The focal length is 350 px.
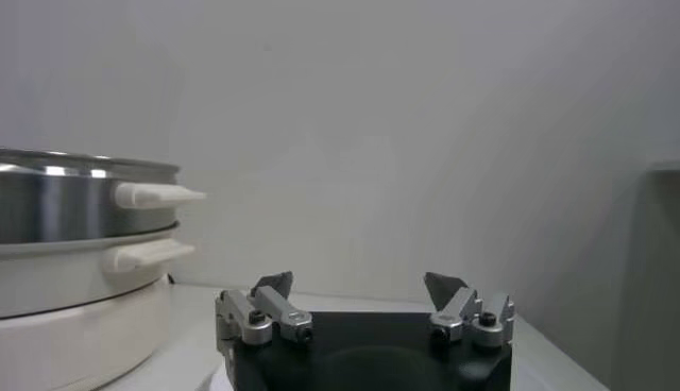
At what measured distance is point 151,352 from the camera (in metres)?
0.39

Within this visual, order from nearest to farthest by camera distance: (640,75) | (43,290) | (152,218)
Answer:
(43,290) → (152,218) → (640,75)

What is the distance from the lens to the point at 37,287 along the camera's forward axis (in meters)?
0.28

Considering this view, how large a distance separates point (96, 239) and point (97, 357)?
0.358 feet

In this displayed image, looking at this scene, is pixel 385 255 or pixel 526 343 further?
pixel 385 255

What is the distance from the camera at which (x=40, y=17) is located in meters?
0.69

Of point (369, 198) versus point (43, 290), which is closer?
point (43, 290)

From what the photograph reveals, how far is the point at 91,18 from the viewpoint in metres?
0.69

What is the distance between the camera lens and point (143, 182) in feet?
1.14

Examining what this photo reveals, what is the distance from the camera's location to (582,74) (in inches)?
24.75

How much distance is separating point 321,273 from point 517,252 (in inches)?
14.68

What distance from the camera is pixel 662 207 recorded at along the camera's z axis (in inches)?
24.86

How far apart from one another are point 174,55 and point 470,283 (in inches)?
28.26

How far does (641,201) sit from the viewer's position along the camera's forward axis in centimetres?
63.3

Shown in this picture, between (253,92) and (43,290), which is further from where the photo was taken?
(253,92)

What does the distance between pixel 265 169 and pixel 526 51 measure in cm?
53.1

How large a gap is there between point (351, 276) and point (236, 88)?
0.42 m

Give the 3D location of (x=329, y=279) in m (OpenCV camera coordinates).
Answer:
(-0.027, 0.159, 0.667)

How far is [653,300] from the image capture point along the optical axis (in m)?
0.64

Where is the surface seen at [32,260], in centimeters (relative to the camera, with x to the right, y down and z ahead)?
(-24.6, 5.0, 27.3)

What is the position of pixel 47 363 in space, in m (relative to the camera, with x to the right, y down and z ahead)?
(-0.243, 0.137, 0.283)

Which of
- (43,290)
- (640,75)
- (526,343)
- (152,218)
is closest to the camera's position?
(43,290)

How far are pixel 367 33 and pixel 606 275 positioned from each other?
637 millimetres
